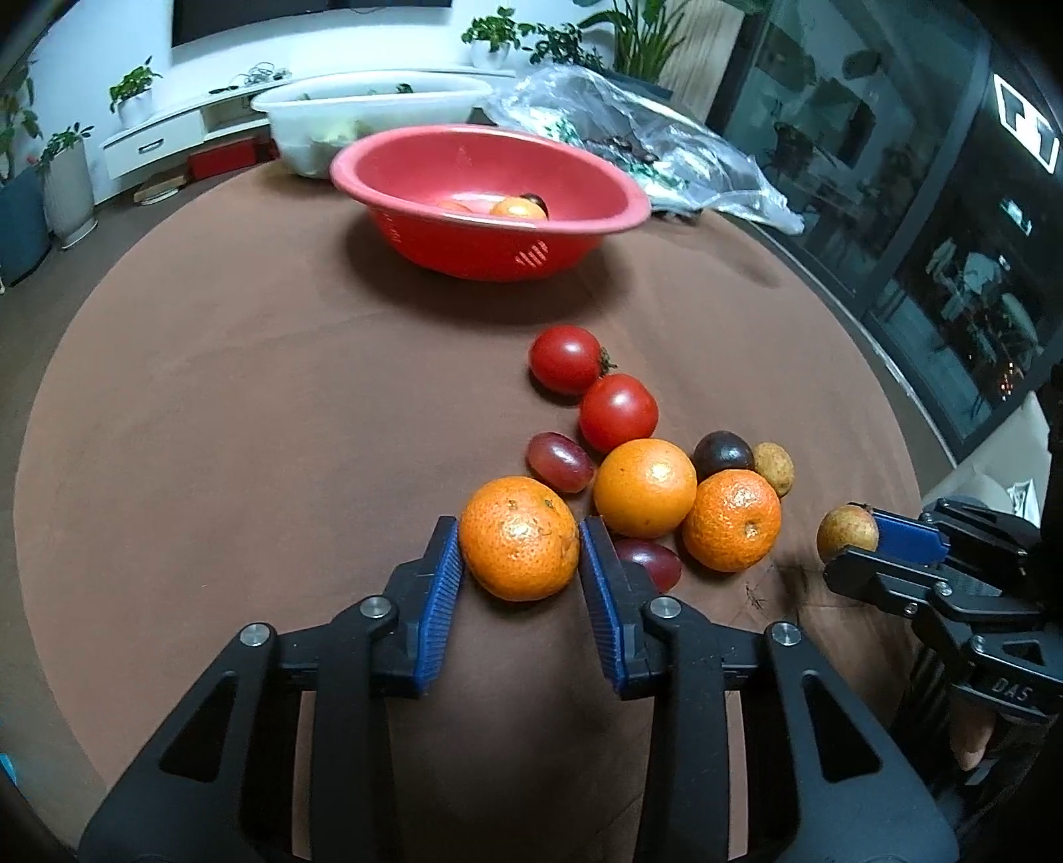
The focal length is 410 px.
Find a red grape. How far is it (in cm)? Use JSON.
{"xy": [559, 459], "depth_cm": 16.9}
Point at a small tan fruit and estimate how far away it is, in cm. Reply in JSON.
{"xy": [773, 463], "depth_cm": 17.9}
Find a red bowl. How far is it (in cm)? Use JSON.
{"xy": [400, 172], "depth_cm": 27.6}
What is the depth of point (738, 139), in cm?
210.5
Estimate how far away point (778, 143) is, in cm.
194.7
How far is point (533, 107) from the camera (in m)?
0.330
